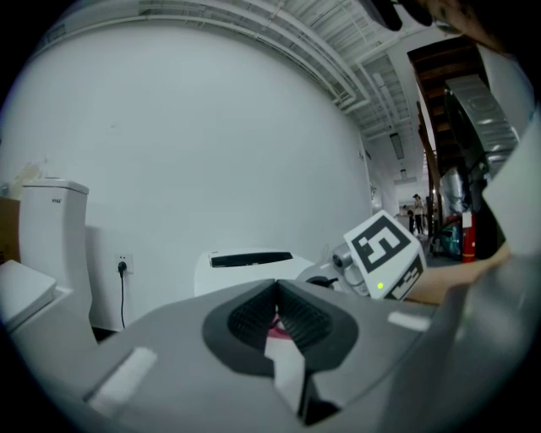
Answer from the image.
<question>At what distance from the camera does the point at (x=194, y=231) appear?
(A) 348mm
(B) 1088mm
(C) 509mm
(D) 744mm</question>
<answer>(C) 509mm</answer>
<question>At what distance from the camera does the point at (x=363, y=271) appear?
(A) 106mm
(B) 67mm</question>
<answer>(A) 106mm</answer>
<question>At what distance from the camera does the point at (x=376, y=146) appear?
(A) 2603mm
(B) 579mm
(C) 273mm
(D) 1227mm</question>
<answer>(A) 2603mm</answer>
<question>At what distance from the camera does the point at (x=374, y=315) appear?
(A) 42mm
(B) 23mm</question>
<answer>(A) 42mm</answer>
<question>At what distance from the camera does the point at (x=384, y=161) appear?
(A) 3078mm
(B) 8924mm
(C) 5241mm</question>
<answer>(A) 3078mm</answer>
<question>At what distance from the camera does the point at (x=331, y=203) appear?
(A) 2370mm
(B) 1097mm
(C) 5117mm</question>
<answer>(B) 1097mm</answer>
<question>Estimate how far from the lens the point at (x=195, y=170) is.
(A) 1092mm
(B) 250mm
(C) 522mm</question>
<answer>(C) 522mm</answer>
